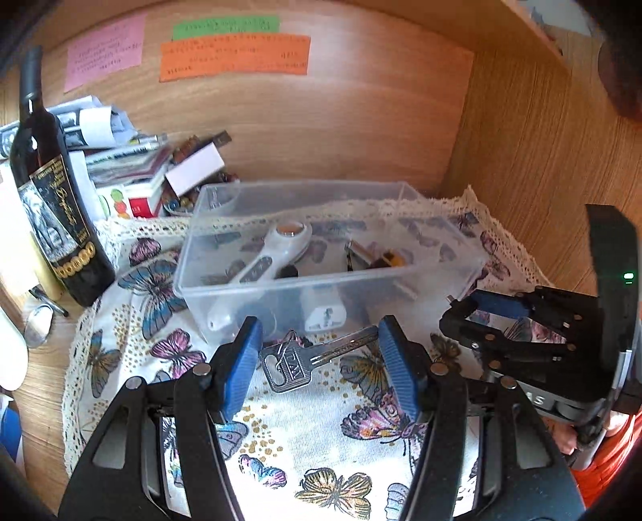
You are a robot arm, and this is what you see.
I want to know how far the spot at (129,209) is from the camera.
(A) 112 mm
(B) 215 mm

B

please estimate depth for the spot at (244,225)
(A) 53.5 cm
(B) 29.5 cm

B

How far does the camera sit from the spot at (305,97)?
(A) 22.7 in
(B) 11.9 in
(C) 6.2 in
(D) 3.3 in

B

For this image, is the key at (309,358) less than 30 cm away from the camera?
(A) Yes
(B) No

A

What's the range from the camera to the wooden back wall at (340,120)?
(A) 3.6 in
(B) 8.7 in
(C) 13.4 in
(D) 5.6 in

C

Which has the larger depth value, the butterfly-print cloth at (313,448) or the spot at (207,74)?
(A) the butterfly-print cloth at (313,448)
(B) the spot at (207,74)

B

